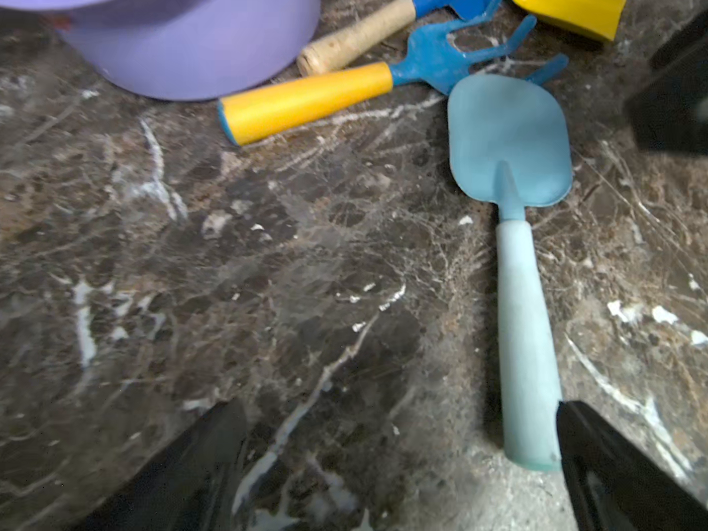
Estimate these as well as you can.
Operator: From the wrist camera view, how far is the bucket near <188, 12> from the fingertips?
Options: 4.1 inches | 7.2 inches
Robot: 7.2 inches
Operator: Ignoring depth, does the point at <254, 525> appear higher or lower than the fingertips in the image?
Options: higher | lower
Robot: lower
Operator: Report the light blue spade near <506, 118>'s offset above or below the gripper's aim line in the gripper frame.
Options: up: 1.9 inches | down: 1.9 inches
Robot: up: 1.9 inches
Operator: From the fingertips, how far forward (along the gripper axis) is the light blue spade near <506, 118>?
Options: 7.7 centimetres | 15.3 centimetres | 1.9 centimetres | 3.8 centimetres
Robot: 15.3 centimetres
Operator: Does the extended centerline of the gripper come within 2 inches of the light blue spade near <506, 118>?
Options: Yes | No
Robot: No
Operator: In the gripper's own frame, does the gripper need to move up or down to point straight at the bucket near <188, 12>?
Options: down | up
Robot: up
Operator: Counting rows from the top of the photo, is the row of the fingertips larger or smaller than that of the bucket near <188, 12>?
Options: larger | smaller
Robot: larger
